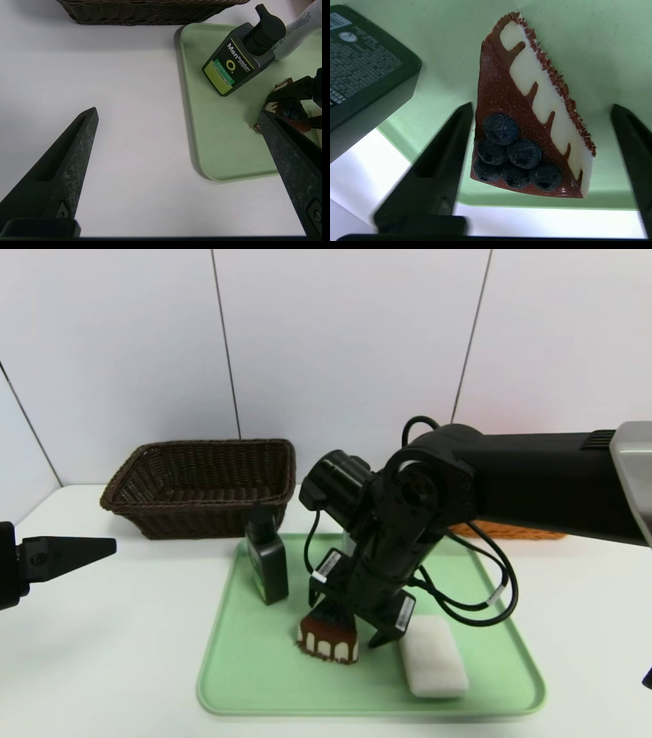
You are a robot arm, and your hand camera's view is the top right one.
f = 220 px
Could you tell me how far apart the blueberries at column 524, row 154 and the cake at column 521, row 110 really are? (Unit: m) Tell me briefly.
Answer: Approximately 0.020 meters.
Teleop here, how wide is the blueberries at column 524, row 154 so I can set the jaws? (Unit: m) Tell me briefly.
Answer: Around 0.015 meters across.
